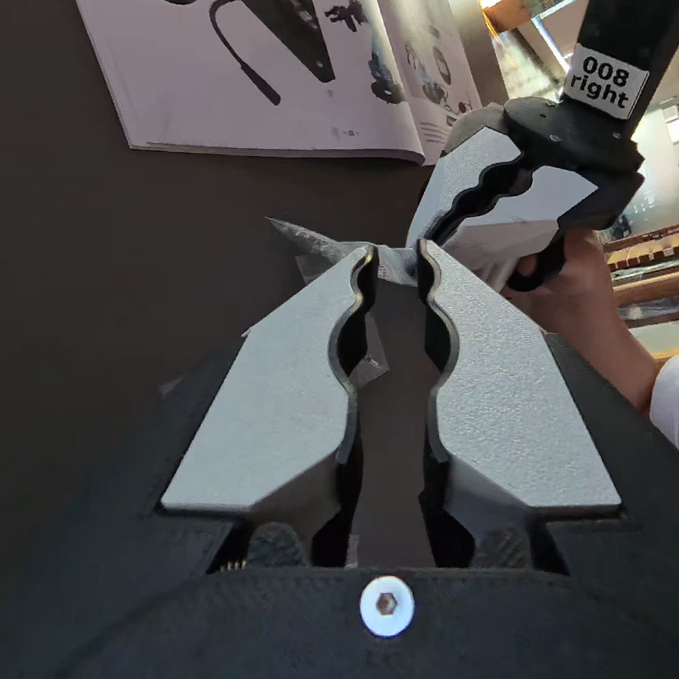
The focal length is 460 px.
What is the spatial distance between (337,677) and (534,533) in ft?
0.10

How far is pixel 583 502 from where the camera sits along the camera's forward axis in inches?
2.48

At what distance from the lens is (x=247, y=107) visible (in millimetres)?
178

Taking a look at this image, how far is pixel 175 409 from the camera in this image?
8.6cm

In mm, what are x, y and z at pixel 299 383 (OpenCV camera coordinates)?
(-6, 7, 87)

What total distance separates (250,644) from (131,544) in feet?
0.08

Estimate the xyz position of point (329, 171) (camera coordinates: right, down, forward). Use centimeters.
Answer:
(-0.3, -8.1, 21.3)

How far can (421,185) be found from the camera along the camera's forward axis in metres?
0.29

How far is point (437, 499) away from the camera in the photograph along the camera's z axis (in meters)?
0.08

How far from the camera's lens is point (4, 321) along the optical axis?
112mm

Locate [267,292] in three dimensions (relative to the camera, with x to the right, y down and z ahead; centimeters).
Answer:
(-2.4, -1.9, 17.0)

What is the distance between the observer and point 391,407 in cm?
21.6

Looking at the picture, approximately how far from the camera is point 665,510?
6.0 centimetres

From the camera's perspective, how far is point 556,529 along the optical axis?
61mm
